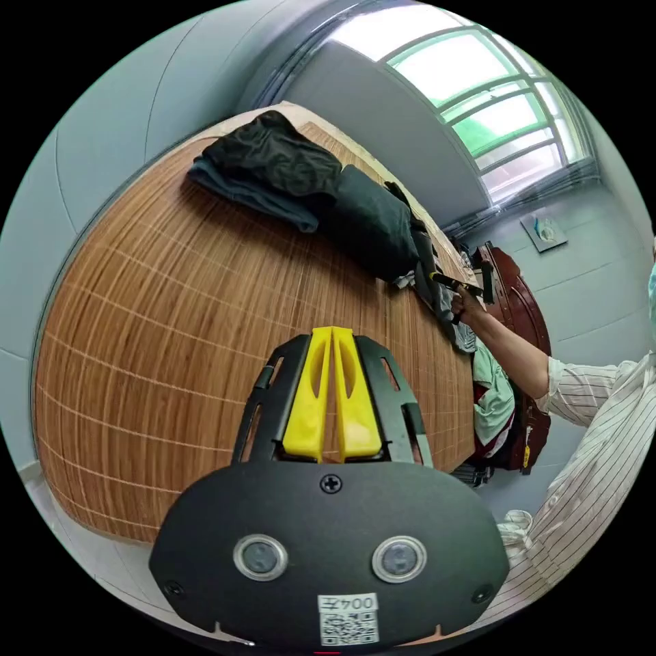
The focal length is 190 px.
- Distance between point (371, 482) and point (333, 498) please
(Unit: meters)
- 0.012 meters.
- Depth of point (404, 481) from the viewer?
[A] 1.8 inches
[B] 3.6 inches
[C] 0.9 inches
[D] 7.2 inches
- [A]
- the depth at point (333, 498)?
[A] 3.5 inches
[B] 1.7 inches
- [B]
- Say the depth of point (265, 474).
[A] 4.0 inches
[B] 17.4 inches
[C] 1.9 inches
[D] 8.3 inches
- [C]
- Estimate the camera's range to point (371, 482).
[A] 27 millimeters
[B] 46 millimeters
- [B]
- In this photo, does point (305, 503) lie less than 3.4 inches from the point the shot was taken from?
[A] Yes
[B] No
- [A]
